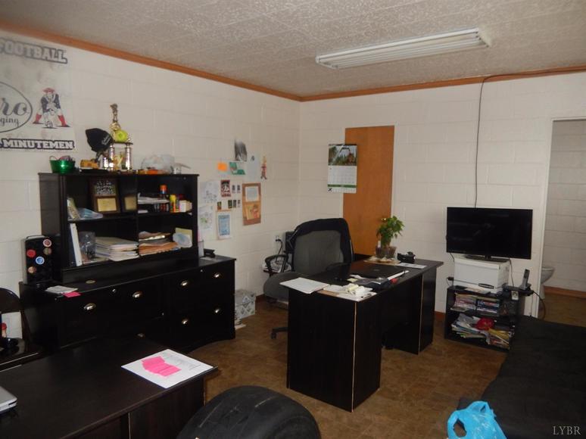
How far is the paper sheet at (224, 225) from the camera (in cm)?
439.1
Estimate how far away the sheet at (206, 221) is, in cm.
429.2
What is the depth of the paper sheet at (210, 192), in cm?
419.4
